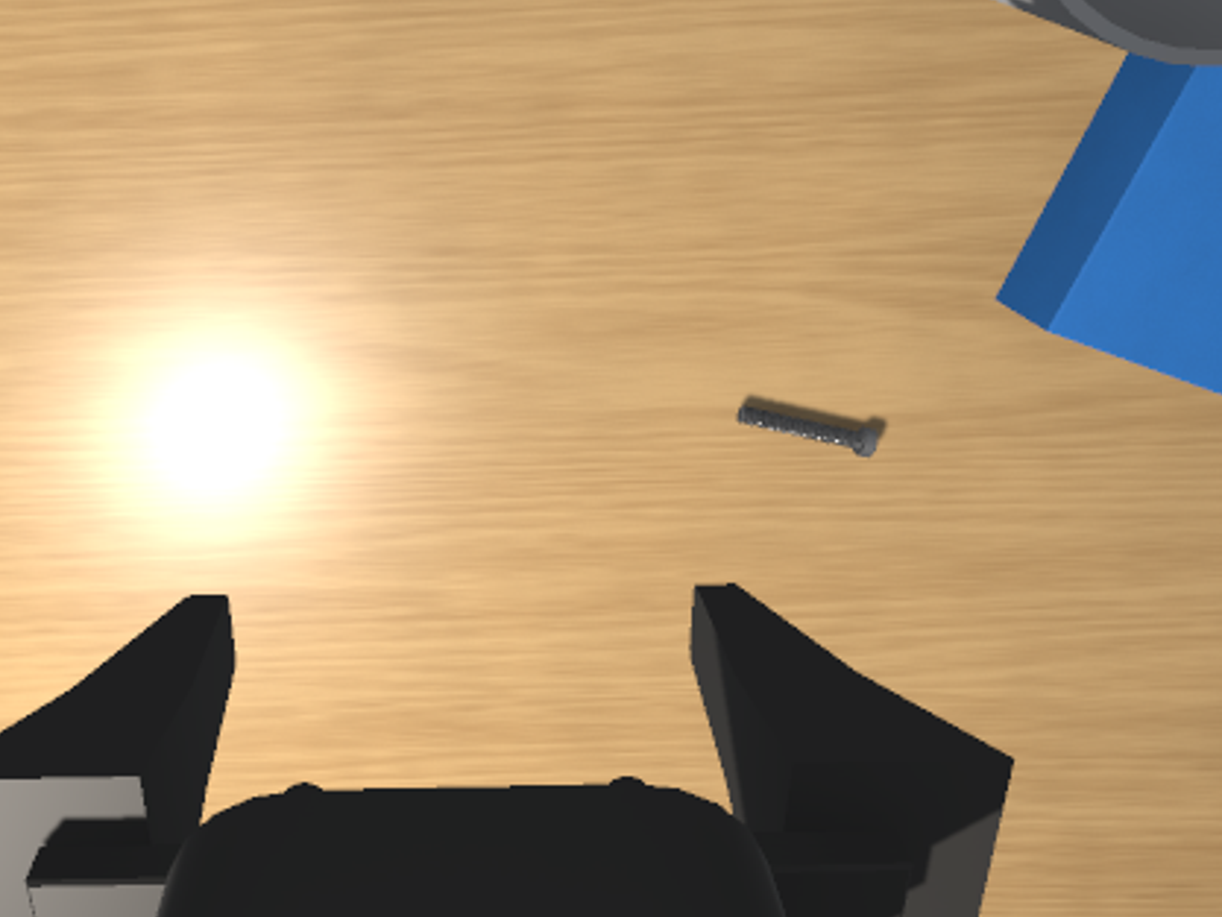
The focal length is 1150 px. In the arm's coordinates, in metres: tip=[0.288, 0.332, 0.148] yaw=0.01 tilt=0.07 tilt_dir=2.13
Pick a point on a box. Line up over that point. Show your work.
Box: at (1217, 238)
Going straight down, the gripper lands at: (476, 310)
Gap right in the image ≈ 0.196 m
Gap up in the image ≈ 0.026 m
Image right, in the arm's axes = (cos(yaw), sin(yaw)) = (cos(0.01), sin(0.01)) = (1.000, 0.010)
Image up, in the arm's axes = (-sin(yaw), cos(yaw)) = (-0.010, 1.000)
Move = gap right × image right + gap up × image up = 0.196 × (1.000, 0.010) + 0.026 × (-0.010, 1.000) = (0.196, 0.028) m
Goal = tip + move = (0.288, 0.332) + (0.196, 0.028) = (0.484, 0.360) m
Length of the move = √(0.196² + 0.028²) = 0.198 m
Lined up already (within 0.02 m)? 0.198 ≥ 0.02, so no
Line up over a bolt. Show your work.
Bolt: at (813, 429)
Going straight down, the gripper lands at: (476, 310)
Gap right in the image ≈ 0.105 m
Gap up in the image ≈ -0.038 m
Image right, in the arm's axes = (cos(yaw), sin(yaw)) = (cos(0.01), sin(0.01)) = (1.000, 0.010)
Image up, in the arm's axes = (-sin(yaw), cos(yaw)) = (-0.010, 1.000)
Move = gap right × image right + gap up × image up = 0.105 × (1.000, 0.010) + (-0.038) × (-0.010, 1.000) = (0.105, -0.037) m
Goal = tip + move = (0.288, 0.332) + (0.105, -0.037) = (0.393, 0.295) m
Length of the move = √(0.105² + (-0.037)²) = 0.111 m
Lined up already (within 0.02 m)? 0.111 ≥ 0.02, so no
